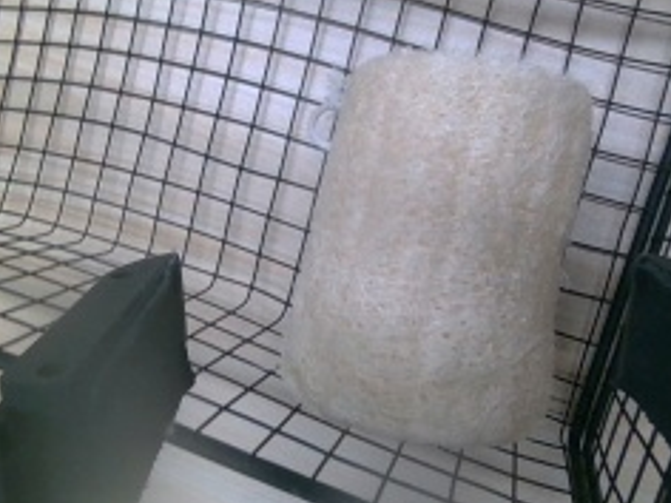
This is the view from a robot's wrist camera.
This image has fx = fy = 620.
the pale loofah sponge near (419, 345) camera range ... 12.1 cm.
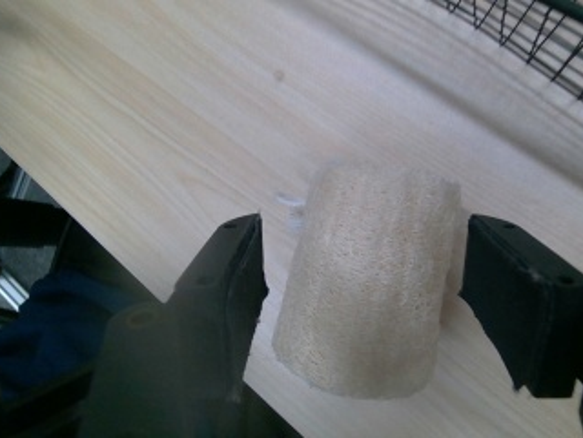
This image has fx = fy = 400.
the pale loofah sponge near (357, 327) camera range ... 13.3 cm.
